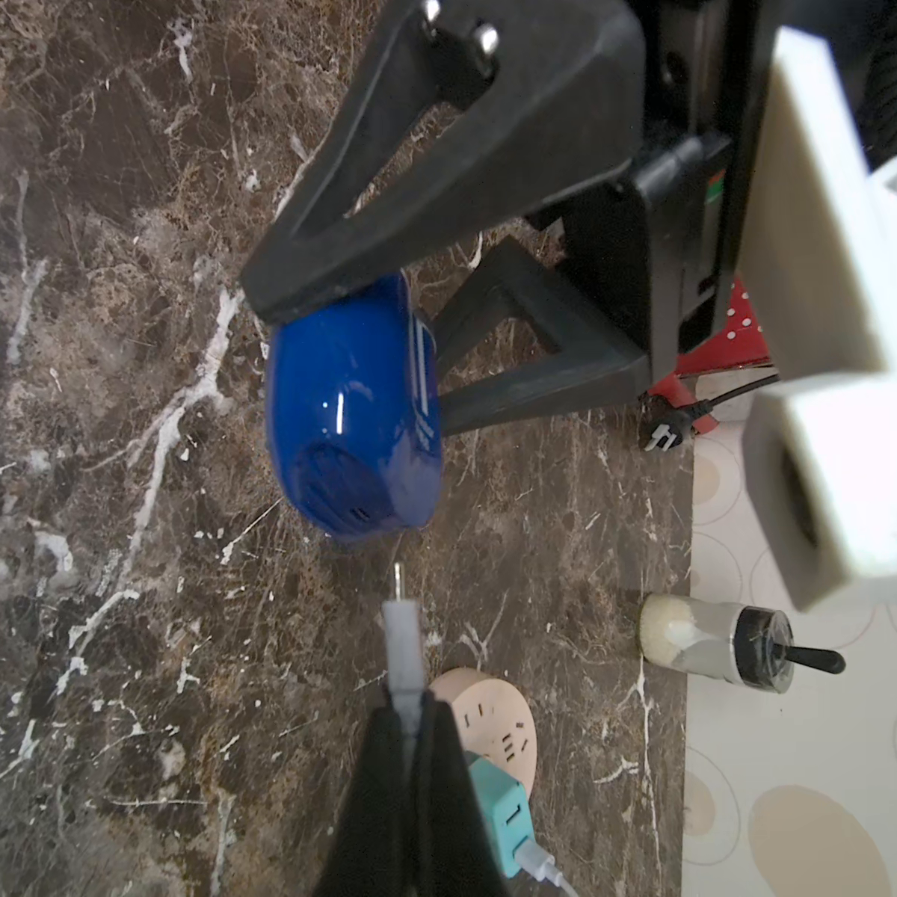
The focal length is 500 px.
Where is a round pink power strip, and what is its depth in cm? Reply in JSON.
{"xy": [488, 705], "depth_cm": 32.6}
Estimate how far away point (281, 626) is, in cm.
27.8
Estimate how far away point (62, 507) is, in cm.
22.4
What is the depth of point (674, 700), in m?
0.52
